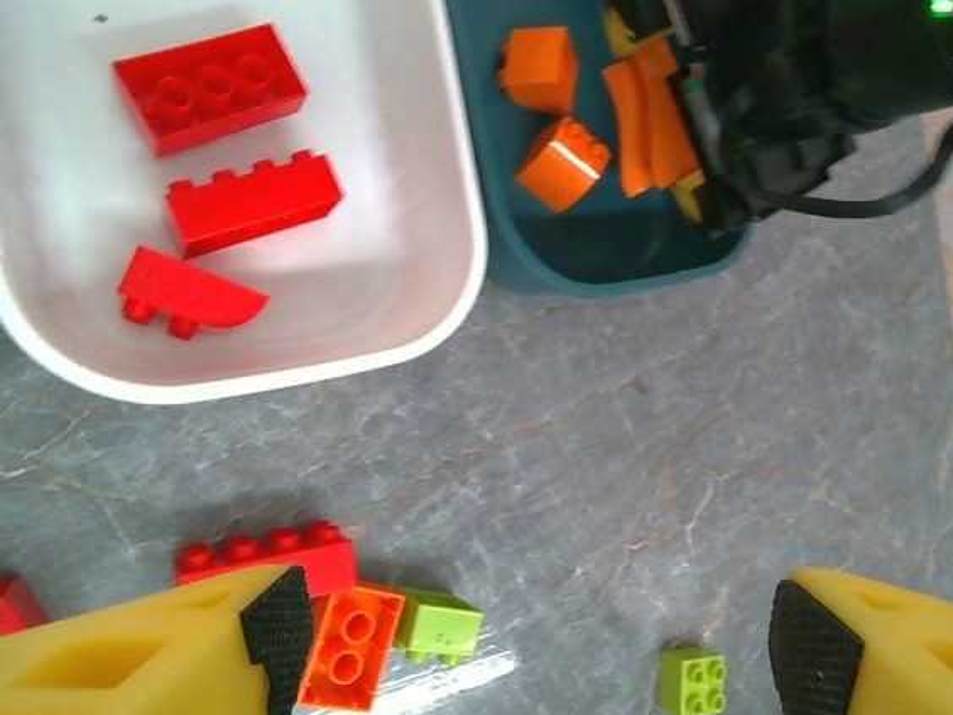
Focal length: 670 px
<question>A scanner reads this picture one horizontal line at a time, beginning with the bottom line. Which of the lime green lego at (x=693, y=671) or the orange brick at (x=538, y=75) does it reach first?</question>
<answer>the lime green lego</answer>
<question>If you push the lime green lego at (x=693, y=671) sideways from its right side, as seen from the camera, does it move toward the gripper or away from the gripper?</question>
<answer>toward the gripper</answer>
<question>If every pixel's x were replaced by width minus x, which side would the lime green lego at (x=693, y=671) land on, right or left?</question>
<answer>left</answer>
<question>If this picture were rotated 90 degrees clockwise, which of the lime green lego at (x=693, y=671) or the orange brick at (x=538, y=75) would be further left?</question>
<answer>the lime green lego</answer>
